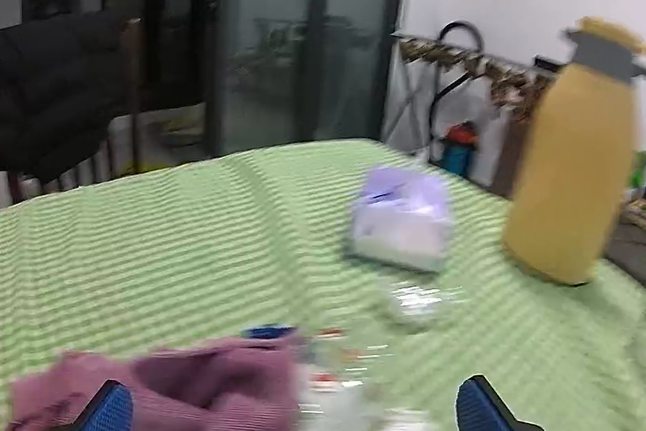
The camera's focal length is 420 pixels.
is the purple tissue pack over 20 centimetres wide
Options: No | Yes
No
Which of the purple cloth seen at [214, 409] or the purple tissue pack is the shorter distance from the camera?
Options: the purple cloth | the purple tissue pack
the purple cloth
